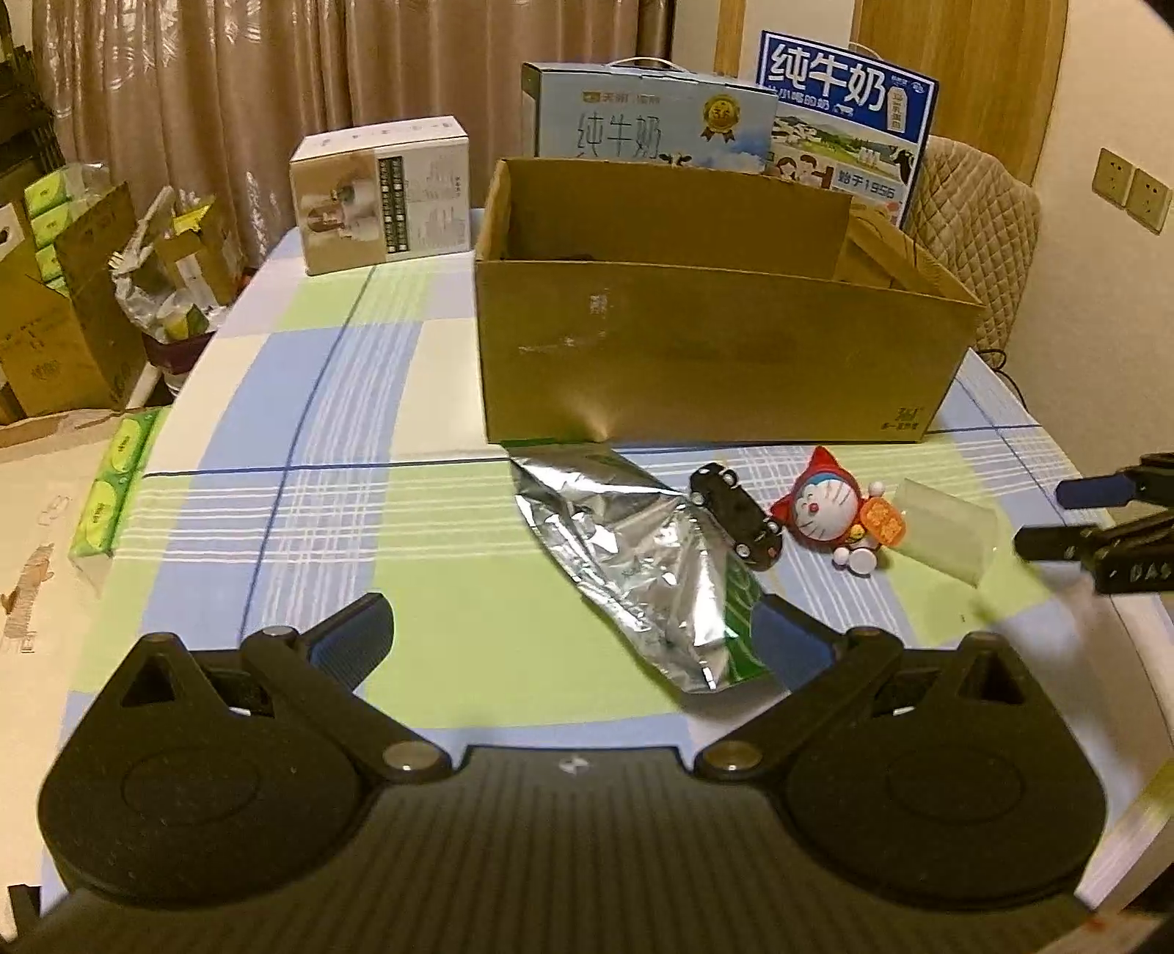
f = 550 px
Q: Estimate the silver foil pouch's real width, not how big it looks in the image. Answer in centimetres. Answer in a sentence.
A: Edge to edge, the silver foil pouch spans 6.7 centimetres.
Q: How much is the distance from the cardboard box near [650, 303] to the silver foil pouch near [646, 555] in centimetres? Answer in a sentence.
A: The cardboard box near [650, 303] and the silver foil pouch near [646, 555] sit about 12.9 centimetres from each other.
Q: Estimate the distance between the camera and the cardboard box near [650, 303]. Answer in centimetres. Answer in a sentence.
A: The distance between the camera and the cardboard box near [650, 303] comes out to 27.7 centimetres.
